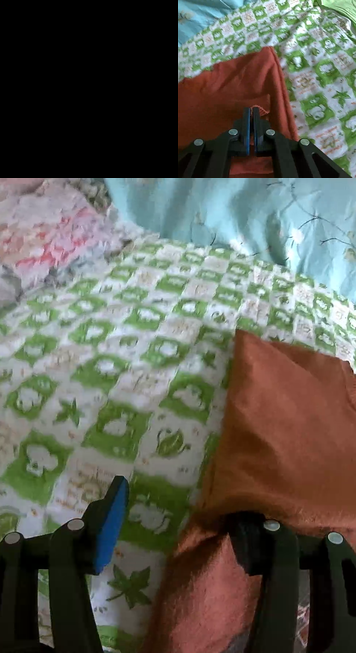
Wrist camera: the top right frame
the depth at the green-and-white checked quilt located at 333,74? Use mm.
151 mm

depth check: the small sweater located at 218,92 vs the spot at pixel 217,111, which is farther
the small sweater located at 218,92

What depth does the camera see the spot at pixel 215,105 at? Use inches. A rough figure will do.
8 in

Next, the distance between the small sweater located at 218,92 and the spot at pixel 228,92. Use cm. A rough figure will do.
3 cm

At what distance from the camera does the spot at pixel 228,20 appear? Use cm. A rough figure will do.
30 cm

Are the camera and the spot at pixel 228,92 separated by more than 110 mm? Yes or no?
yes

